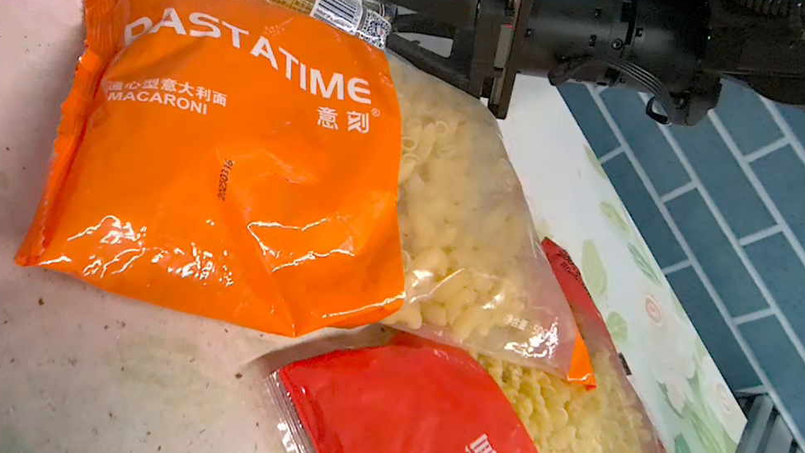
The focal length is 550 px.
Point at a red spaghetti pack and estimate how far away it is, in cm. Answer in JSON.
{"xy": [398, 421], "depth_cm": 23.3}
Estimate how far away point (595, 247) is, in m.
0.468
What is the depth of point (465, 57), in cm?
33.1
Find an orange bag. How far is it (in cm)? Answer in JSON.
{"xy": [223, 211], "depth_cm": 21.3}
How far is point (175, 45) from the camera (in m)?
0.238
